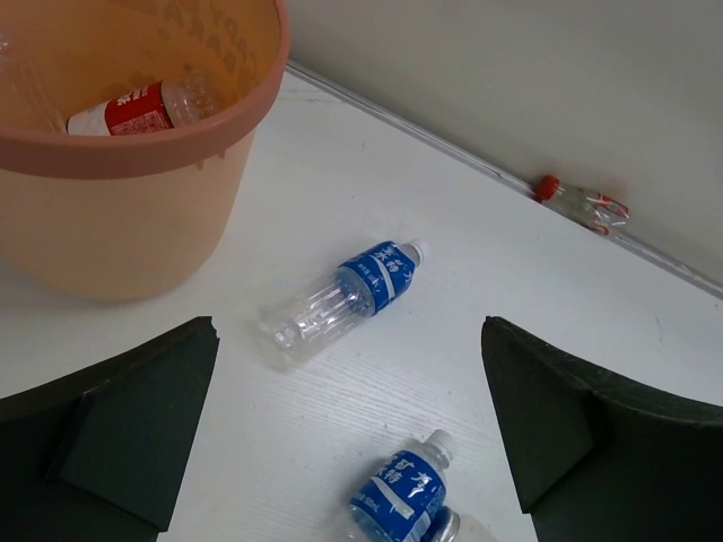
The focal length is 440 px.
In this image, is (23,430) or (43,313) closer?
(23,430)

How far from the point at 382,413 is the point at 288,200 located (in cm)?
26.8

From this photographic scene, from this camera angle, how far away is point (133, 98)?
1.152ft

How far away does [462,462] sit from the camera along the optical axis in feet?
1.543

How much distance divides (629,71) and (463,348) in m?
0.420

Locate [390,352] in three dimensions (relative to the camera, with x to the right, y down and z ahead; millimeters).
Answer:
(28, 84, 493)

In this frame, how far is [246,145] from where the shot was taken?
0.308m

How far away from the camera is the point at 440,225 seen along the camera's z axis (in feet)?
1.983

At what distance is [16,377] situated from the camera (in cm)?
35.7

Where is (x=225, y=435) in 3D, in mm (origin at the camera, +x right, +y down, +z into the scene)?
(-126, 143, 397)

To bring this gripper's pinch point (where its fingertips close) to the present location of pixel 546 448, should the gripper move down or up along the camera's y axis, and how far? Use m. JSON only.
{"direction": "down", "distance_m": 0.022}

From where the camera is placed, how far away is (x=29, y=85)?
363 mm

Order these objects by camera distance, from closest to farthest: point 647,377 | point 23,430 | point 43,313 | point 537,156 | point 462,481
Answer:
point 23,430 → point 43,313 → point 462,481 → point 647,377 → point 537,156

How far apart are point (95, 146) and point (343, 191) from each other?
0.380 metres

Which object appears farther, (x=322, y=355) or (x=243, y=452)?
(x=322, y=355)

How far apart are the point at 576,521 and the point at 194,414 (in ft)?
0.343

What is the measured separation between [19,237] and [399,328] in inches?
14.11

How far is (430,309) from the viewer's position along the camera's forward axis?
0.539 metres

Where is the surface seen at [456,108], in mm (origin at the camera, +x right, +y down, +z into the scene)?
(142, -260, 679)

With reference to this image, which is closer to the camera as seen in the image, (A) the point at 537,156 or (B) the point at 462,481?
(B) the point at 462,481

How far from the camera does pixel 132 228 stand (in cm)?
29.0

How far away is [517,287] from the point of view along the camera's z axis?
61.0 cm

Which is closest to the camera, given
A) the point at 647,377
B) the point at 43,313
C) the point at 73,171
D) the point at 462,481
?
the point at 73,171

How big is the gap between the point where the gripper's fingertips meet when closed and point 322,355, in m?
0.322

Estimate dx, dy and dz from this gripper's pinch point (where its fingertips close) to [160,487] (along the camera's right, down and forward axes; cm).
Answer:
(-4.6, 3.7, -3.9)

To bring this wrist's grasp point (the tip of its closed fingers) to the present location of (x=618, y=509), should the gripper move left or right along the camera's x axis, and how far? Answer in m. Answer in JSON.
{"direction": "right", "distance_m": 0.047}

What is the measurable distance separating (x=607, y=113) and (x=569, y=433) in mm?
672
